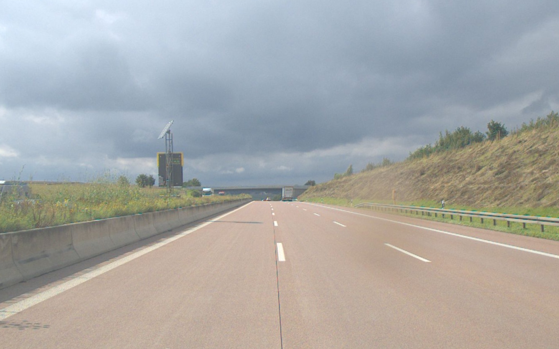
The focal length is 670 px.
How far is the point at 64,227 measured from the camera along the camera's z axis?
48.5 ft

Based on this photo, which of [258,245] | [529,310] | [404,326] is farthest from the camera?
[258,245]

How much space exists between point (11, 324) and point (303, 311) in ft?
11.6

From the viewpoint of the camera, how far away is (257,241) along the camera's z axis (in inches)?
858

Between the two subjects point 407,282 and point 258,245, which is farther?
point 258,245

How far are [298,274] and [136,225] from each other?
10.9 meters

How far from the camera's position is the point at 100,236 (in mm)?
17740

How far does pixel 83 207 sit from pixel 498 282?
10.7 m

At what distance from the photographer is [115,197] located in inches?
870

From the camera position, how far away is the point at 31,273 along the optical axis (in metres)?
12.2

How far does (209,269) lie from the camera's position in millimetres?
13568

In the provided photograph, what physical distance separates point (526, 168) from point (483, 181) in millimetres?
7371

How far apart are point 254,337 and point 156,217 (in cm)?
1957

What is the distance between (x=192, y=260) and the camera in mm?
15672

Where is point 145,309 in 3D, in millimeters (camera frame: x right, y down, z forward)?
(-1773, 1703, 8954)

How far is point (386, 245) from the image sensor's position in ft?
65.9

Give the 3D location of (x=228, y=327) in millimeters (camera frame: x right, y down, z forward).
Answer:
(-582, 1679, 7759)

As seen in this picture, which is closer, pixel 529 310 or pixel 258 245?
pixel 529 310

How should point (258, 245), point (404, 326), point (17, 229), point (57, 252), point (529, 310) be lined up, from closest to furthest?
point (404, 326)
point (529, 310)
point (17, 229)
point (57, 252)
point (258, 245)

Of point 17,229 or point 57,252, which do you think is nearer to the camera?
point 17,229

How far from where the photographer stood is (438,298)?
9.82 m

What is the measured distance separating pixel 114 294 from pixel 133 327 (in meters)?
2.78

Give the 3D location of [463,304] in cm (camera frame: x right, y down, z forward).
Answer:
(259, 175, 935)
